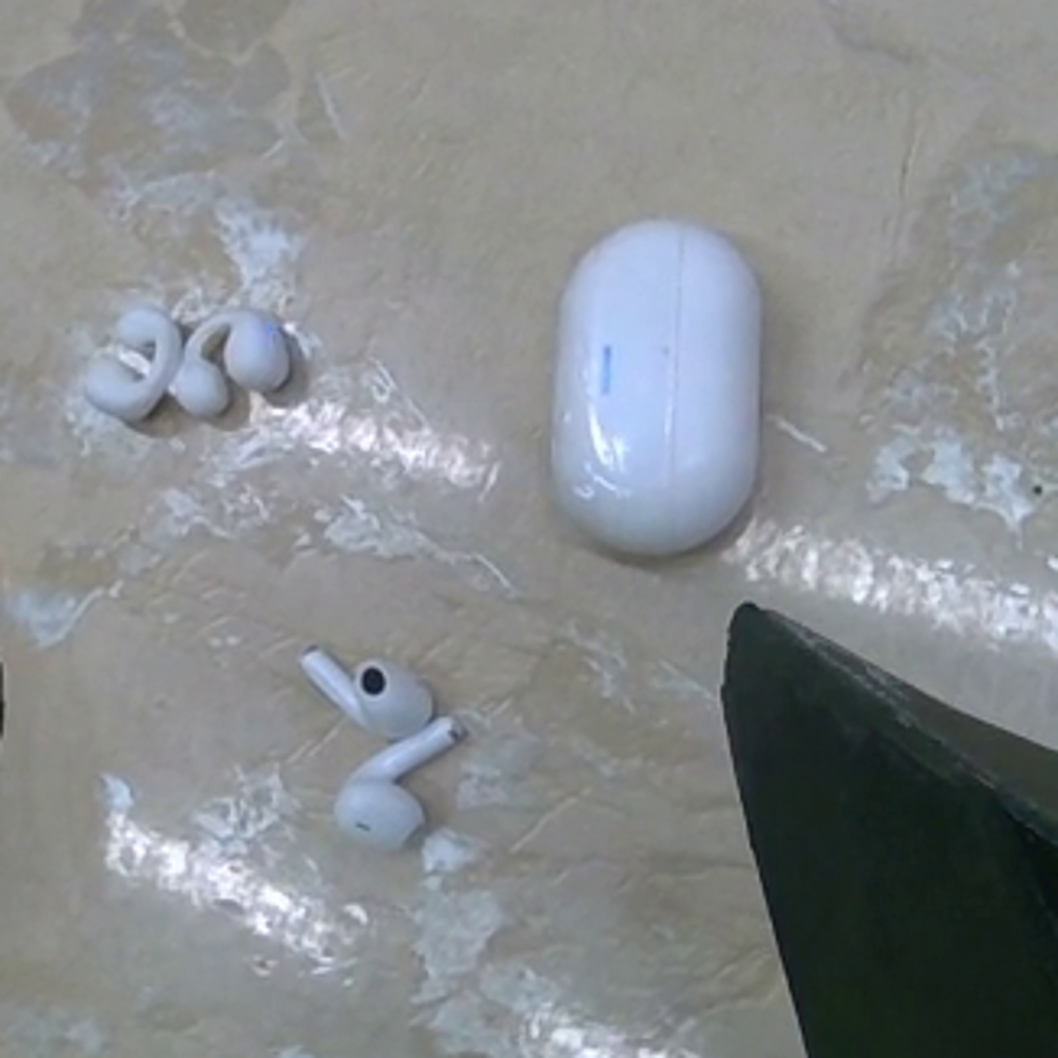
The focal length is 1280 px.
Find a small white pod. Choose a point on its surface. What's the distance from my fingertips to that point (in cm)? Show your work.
Where the fingertips would meet: pixel (357, 637), depth ≈ 14.9 cm
Small white pod: pixel (657, 384), depth ≈ 24.3 cm
Ahead = object depth - fingertip depth = 24.3 - 14.9 = 9.4 cm
Right of the fingertips ≈ 5.6 cm
Down from the fingertips ≈ -3.7 cm
Distance = sqrt(ahead^2 + right^2 + down^2) = sqrt(9.4^2 + 5.6^2 + (-3.7)^2) = 11.6 cm
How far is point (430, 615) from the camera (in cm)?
27.4
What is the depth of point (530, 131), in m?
0.289
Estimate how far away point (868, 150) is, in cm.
26.4
